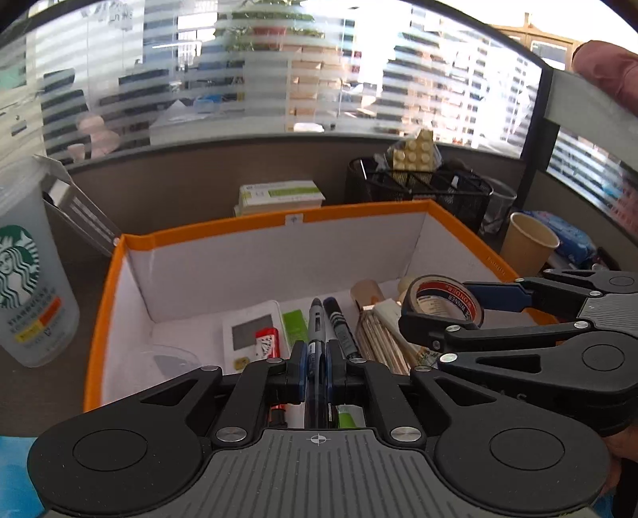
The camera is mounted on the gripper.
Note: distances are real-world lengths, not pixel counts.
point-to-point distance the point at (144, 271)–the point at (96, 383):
11.8 cm.
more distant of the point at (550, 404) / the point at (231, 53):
The point at (231, 53).
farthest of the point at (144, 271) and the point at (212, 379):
The point at (144, 271).
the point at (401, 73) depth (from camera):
31.0 cm.
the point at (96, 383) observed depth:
10.9 cm.
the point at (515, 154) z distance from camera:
44.6 cm.
